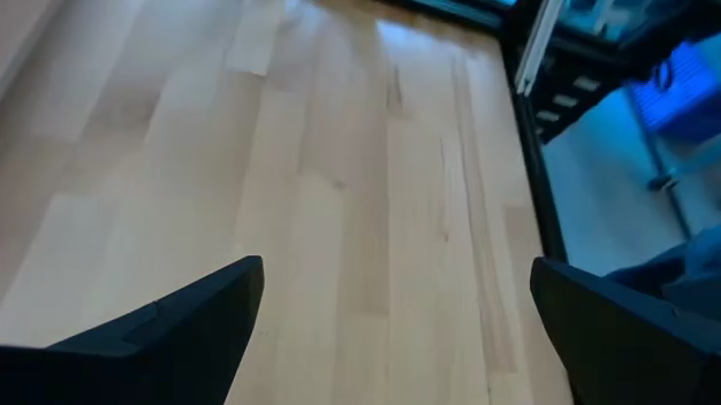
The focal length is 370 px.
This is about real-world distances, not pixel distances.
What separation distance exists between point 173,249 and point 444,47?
0.435m

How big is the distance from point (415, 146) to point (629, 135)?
2206 millimetres

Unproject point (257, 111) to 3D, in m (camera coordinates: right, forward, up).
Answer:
(-0.106, 0.383, 0.094)

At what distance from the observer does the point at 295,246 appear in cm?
33.2

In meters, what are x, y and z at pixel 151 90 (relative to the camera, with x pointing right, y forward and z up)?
(-0.201, 0.357, 0.108)

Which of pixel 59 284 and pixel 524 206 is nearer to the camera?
pixel 59 284

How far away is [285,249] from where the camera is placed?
0.328 metres

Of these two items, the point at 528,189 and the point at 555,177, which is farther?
the point at 555,177

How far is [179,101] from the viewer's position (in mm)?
360

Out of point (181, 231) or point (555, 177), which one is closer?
point (181, 231)

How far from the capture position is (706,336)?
0.061m

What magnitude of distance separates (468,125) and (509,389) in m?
0.299

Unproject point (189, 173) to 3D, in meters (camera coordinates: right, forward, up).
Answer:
(-0.152, 0.332, 0.026)

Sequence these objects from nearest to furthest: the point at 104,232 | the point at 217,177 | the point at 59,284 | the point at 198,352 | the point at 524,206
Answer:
the point at 198,352 < the point at 59,284 < the point at 104,232 < the point at 217,177 < the point at 524,206

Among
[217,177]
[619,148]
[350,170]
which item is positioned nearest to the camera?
[217,177]

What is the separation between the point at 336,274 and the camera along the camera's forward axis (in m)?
0.332

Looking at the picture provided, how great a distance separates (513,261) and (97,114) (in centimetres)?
42.9

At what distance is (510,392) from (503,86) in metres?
0.395

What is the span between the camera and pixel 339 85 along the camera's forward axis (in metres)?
0.433

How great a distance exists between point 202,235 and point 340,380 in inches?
6.47

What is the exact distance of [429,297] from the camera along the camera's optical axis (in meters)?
0.350

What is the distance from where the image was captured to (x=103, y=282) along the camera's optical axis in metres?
0.275

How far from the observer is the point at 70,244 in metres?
0.279
